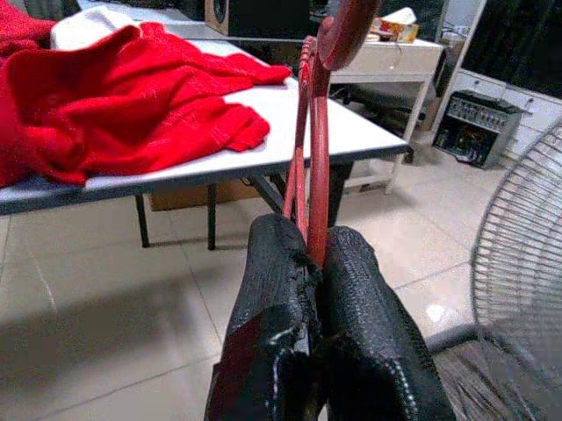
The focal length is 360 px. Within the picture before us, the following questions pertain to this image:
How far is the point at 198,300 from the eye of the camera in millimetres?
1060

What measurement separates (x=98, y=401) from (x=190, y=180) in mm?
740

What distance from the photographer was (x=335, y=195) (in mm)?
534

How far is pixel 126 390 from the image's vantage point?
0.846 m

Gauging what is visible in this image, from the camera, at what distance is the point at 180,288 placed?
42.62 inches

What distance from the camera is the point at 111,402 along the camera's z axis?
823 millimetres

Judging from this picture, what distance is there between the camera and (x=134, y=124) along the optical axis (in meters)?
0.333

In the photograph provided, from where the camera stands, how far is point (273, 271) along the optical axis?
0.068m

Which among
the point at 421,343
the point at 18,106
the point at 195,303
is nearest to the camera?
the point at 421,343

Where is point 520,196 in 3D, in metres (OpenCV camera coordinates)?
(0.231, -0.014, 0.339)

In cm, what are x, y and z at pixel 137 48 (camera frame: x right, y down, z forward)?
(-14.8, -16.9, 37.0)

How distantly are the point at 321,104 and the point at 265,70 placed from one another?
0.589 metres

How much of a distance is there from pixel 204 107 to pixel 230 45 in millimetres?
557

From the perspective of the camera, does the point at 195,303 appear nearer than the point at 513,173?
No

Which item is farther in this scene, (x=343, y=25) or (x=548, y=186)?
(x=548, y=186)

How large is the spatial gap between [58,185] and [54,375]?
2.524 ft

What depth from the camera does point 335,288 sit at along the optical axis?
70 millimetres
